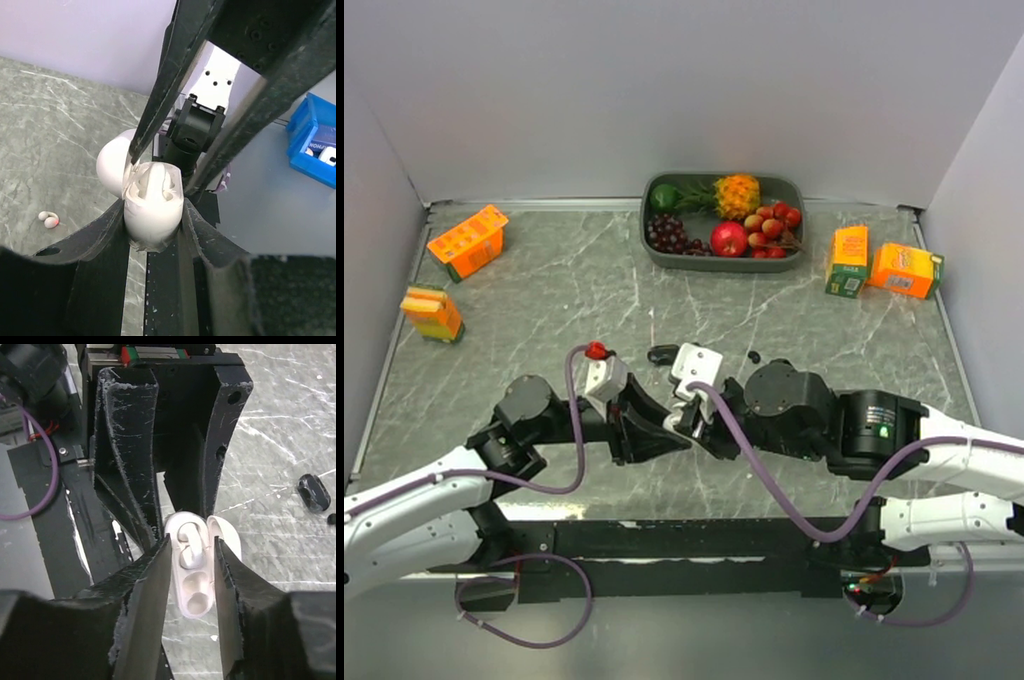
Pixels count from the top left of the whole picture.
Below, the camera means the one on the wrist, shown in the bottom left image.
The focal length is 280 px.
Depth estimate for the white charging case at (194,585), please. 6.4 inches.
